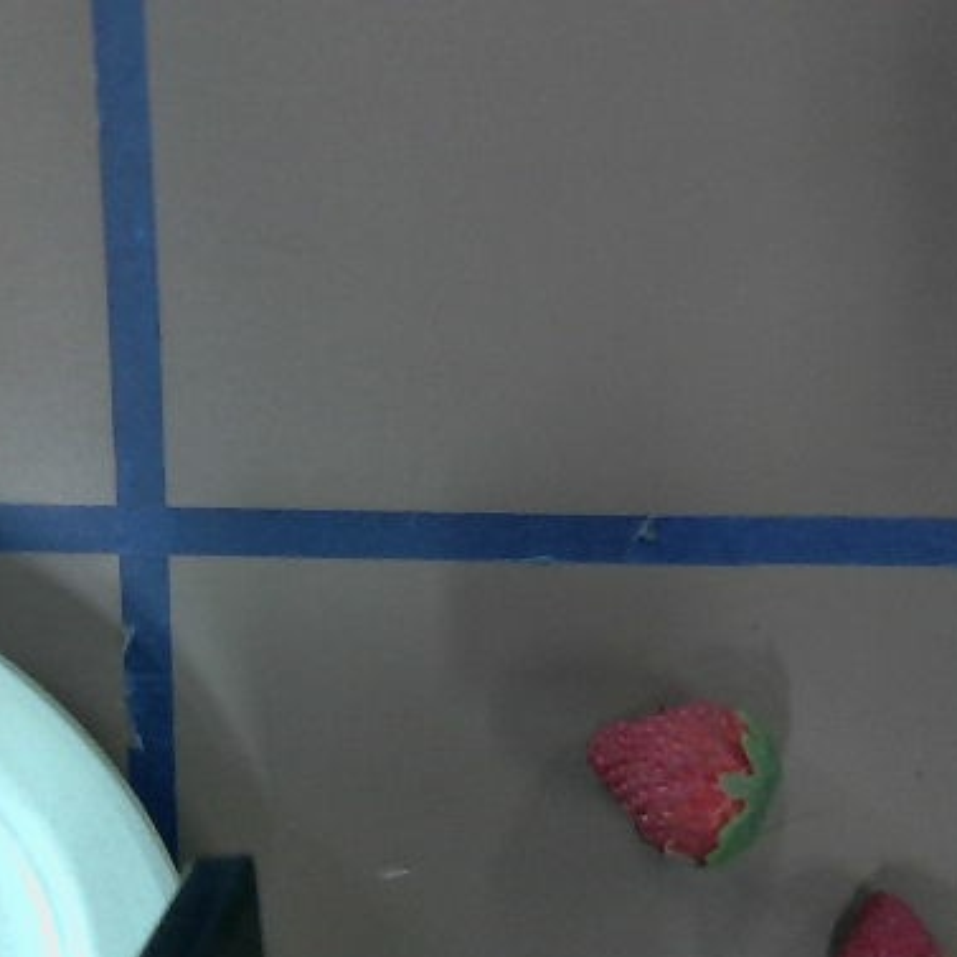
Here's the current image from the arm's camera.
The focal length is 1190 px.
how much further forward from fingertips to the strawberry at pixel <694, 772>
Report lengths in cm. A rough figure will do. I'd say 6 cm.
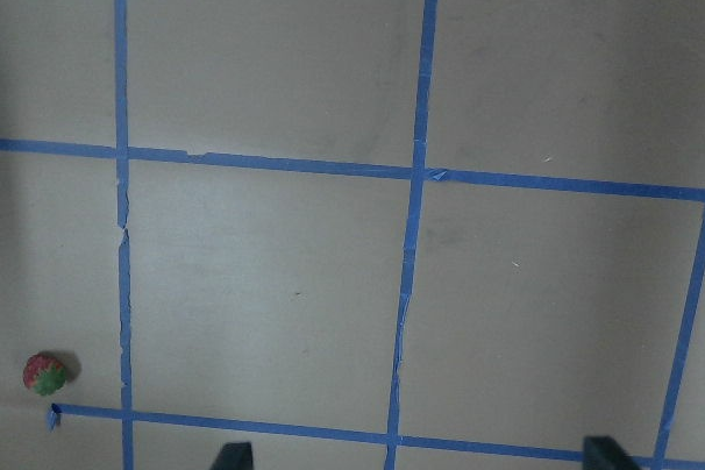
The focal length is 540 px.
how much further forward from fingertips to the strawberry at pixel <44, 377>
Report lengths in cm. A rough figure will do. I'd say 30 cm.
